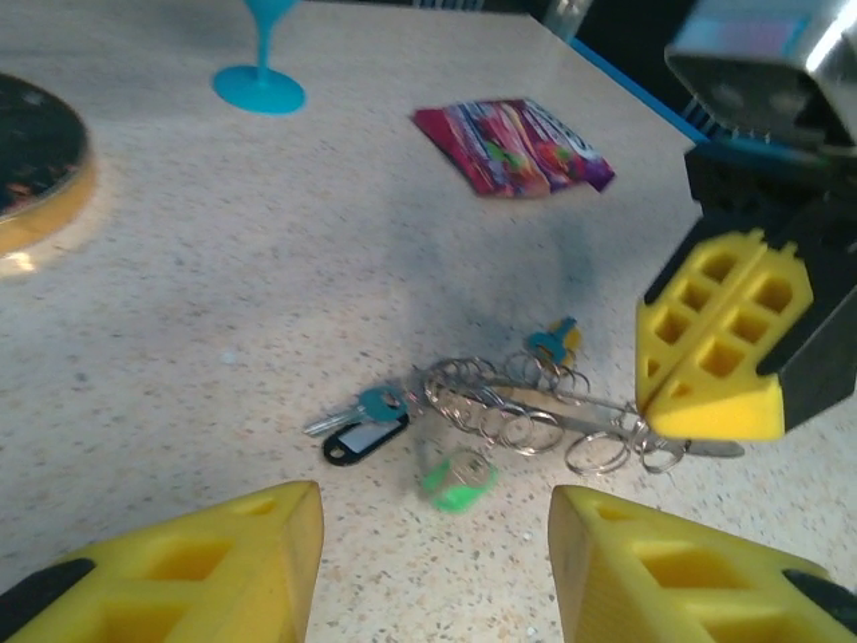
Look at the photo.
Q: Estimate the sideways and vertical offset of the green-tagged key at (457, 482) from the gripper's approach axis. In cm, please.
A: 1.0 centimetres right / 11.2 centimetres down
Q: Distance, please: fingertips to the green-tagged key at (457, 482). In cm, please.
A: 16.6 centimetres
